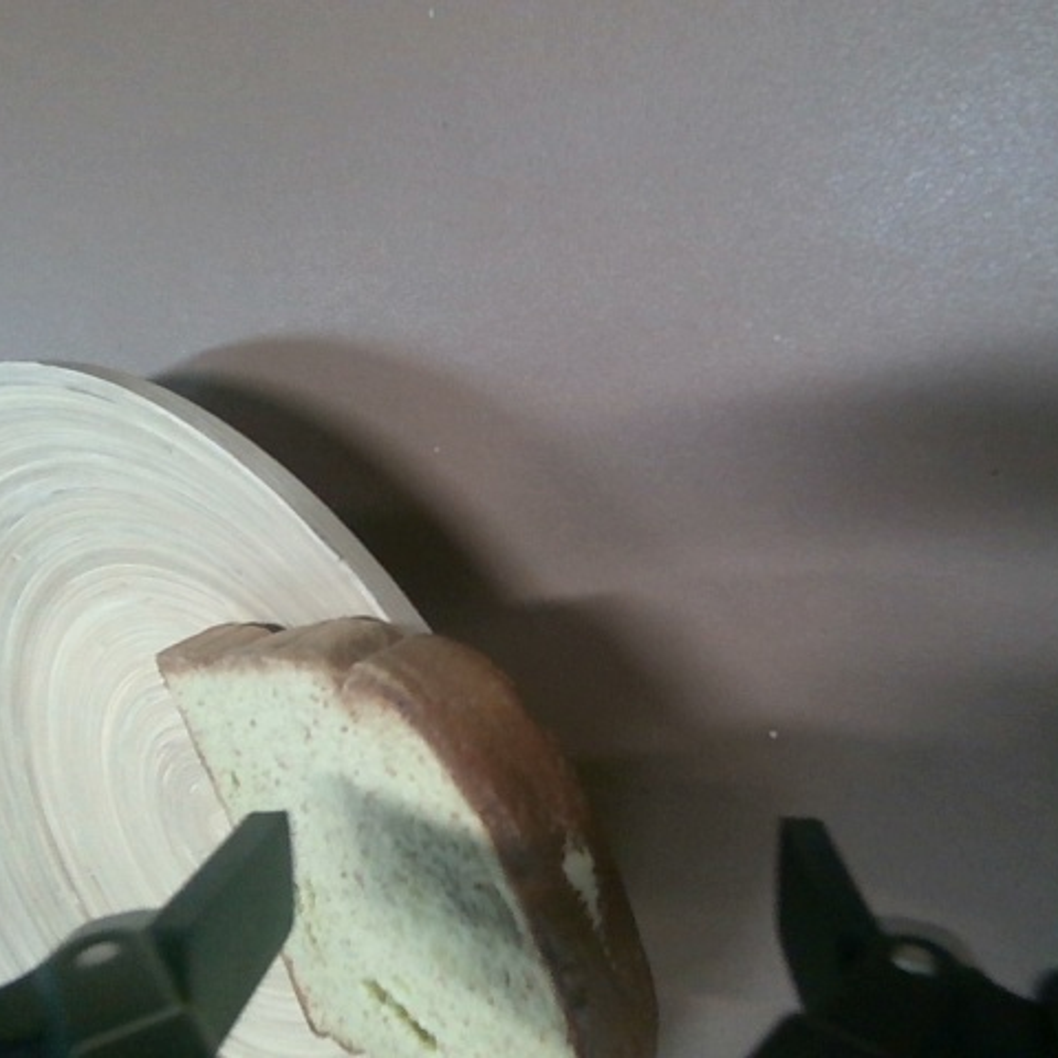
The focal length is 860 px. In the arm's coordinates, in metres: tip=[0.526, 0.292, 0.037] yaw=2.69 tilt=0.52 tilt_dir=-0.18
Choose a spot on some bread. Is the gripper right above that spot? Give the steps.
Bread: at (411, 862)
Going straight down, the gripper lands at: (544, 843)
Error right in the image ≈ -0.015 m
Error up in the image ≈ 0.005 m, after correcting for the viewing angle (in raw pixels, the point is below the landing spot)
Image right, in the arm's axes = (cos(yaw), sin(yaw)) = (cos(2.69), sin(2.69)) = (-0.900, 0.436)
Image up, in the arm's axes = (-sin(yaw), cos(yaw)) = (-0.436, -0.900)
Move = error right × image right + error up × image up = -0.015 × (-0.900, 0.436) + 0.005 × (-0.436, -0.900) = (0.011, -0.011) m
New position = tip + move = (0.526, 0.292) + (0.011, -0.011) = (0.537, 0.281) m
Length of the move = √(0.011² + (-0.011)²) = 0.016 m
Lined up (within 0.02 m)? 0.016 < 0.02, so yes
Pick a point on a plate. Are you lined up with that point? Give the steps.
Plate: at (45, 620)
Going straight down, the gripper lands at: (544, 843)
Error right in the image ≈ -0.207 m
Error up in the image ≈ 0.004 m
Image right, in the arm's axes = (cos(yaw), sin(yaw)) = (cos(2.69), sin(2.69)) = (-0.900, 0.436)
Image up, in the arm's axes = (-sin(yaw), cos(yaw)) = (-0.436, -0.900)
Move = error right × image right + error up × image up = -0.207 × (-0.900, 0.436) + 0.004 × (-0.436, -0.900) = (0.185, -0.094) m
New position = tip + move = (0.526, 0.292) + (0.185, -0.094) = (0.711, 0.198) m
Length of the move = √(0.185² + (-0.094)²) = 0.208 m
Lined up (within 0.02 m)? 0.208 ≥ 0.02, so no
